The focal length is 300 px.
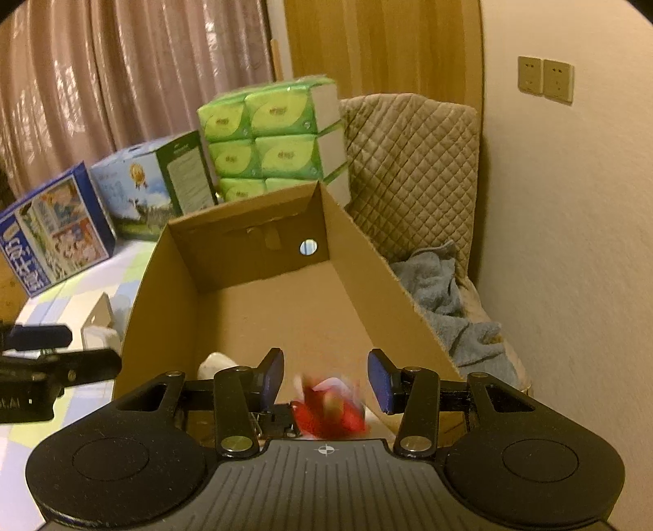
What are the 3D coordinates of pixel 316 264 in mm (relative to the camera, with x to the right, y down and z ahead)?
(-15, -26, 450)

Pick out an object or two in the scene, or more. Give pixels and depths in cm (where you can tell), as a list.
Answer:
- red trinket [330, 408]
- grey towel [449, 310]: 69.8 cm

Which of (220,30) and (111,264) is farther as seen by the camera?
(220,30)

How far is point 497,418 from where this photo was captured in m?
0.060

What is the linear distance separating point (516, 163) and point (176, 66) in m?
1.428

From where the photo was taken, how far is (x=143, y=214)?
53.5 centimetres

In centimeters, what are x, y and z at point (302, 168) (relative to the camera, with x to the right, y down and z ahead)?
(-4.1, -18.9, 48.1)

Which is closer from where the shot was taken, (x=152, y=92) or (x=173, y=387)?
(x=173, y=387)

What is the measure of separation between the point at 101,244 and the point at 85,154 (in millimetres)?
1165

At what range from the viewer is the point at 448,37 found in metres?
0.522

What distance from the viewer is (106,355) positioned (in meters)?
0.132

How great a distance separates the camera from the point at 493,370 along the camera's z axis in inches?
23.34

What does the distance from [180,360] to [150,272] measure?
0.097 meters

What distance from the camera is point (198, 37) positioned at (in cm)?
96.2

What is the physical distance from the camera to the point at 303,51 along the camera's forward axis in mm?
520

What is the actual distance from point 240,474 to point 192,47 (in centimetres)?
159.2

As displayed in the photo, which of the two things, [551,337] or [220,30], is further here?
[220,30]

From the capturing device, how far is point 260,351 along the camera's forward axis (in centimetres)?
34.1
